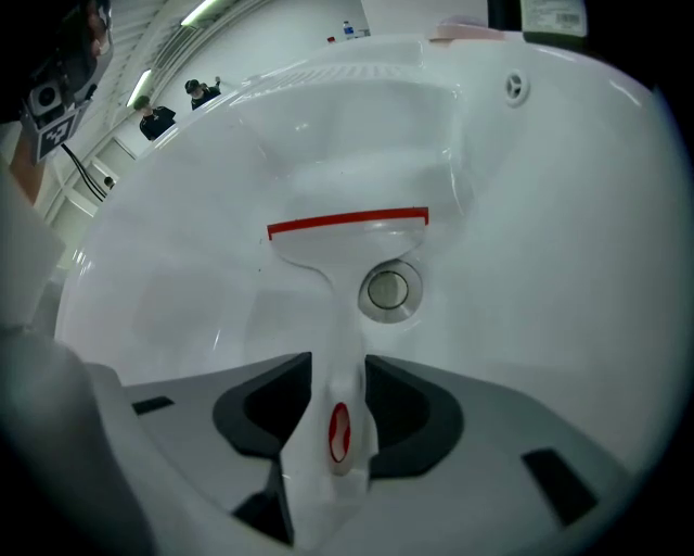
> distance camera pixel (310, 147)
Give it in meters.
0.182m.
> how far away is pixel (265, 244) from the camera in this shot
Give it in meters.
0.182m.
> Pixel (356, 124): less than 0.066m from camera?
No.
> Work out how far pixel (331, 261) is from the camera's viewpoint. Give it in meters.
0.157m.
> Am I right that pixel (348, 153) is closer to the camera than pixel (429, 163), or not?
No.
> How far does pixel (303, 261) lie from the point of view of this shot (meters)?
0.164m.
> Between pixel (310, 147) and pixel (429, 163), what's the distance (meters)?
0.151m.
